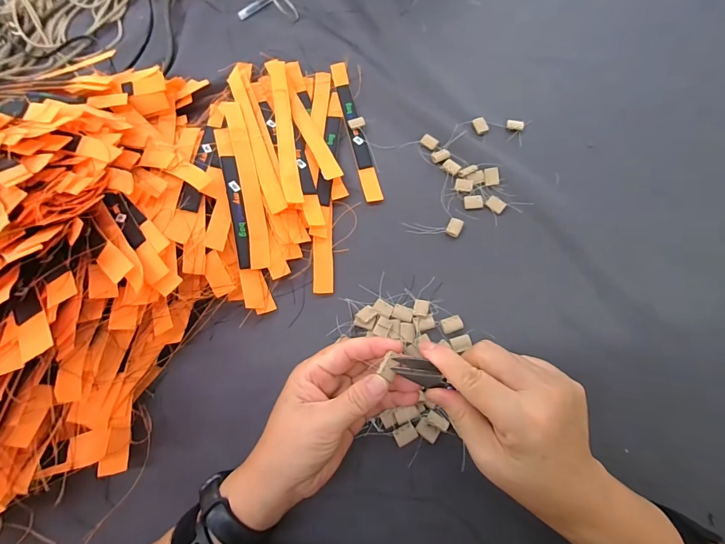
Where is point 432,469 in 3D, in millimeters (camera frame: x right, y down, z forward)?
(61, 172, 308)

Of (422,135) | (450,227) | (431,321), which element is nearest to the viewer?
(431,321)

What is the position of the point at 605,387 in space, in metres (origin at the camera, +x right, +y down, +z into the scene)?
(0.231, 0.110, 0.337)

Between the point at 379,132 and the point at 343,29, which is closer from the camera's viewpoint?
the point at 379,132

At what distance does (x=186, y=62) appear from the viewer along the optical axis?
1.631 feet

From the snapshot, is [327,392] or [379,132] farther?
[379,132]

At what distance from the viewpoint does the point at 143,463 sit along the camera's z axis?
0.318m

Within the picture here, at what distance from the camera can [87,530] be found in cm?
30.1

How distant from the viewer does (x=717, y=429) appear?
0.318 meters

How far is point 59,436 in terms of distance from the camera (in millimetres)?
284

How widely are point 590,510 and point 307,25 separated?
2.053 ft

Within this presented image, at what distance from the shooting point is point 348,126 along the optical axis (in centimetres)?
44.6

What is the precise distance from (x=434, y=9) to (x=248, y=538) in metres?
0.648

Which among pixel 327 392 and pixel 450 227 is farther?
pixel 450 227

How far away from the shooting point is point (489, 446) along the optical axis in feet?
0.764

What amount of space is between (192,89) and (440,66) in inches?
12.98

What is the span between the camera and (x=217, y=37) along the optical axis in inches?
20.39

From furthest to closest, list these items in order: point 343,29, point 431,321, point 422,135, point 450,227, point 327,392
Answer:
point 343,29 > point 422,135 > point 450,227 > point 431,321 > point 327,392

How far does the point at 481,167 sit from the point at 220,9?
18.12 inches

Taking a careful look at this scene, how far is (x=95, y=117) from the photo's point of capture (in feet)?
1.211

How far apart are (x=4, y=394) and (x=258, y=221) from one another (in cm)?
24.4

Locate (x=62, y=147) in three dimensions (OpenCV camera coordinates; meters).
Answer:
(-0.288, -0.120, 0.340)

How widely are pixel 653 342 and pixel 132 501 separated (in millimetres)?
511
